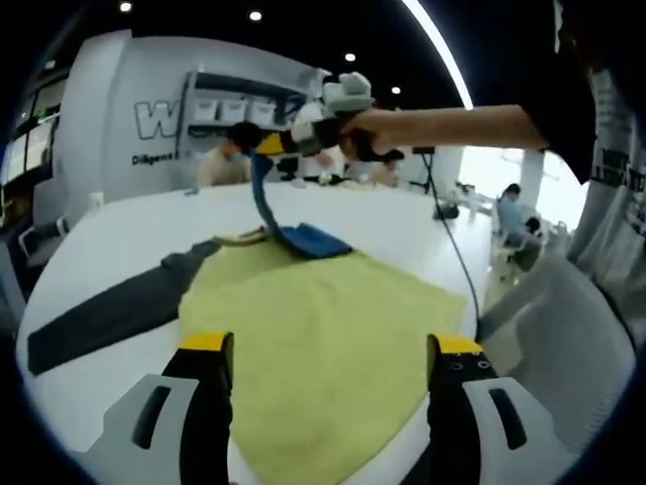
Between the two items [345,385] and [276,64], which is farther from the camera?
[276,64]

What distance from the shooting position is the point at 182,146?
60.91 inches

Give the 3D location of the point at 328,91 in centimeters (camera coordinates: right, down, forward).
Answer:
(0.0, -22.0, 25.8)

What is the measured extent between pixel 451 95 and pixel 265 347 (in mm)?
5073

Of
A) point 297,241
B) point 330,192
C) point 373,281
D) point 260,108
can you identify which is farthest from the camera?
point 260,108

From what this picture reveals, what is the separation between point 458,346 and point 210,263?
1.144ft

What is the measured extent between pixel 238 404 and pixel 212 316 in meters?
0.11

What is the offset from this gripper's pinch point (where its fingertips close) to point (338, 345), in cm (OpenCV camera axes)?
(1.4, 6.0, 9.0)

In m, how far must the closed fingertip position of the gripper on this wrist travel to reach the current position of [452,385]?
0.08

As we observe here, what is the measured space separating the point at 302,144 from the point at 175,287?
27.3cm

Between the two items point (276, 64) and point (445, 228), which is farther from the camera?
point (276, 64)

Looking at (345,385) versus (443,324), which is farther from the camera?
(443,324)

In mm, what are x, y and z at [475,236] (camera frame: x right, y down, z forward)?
(615, -24, 744)

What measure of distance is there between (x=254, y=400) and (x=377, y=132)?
341 millimetres

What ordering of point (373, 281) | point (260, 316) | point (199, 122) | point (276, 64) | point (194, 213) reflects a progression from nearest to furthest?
point (260, 316) → point (373, 281) → point (194, 213) → point (199, 122) → point (276, 64)

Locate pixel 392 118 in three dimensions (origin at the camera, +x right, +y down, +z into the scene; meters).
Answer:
(0.088, -0.171, 0.253)

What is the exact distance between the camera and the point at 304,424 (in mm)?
125

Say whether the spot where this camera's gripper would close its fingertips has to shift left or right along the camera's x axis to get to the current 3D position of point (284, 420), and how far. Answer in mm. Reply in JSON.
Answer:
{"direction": "left", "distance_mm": 33}

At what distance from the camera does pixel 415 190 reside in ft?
7.16

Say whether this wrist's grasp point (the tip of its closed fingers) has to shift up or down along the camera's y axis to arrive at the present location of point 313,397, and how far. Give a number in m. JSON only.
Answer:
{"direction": "down", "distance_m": 0.084}

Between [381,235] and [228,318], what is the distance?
453 mm

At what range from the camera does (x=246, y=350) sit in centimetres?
18.6

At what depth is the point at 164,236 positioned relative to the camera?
0.38m

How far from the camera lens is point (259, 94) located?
231.9cm

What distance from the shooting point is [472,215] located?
1.21 meters

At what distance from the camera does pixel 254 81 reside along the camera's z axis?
1838 millimetres

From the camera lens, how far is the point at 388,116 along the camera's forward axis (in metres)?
0.26
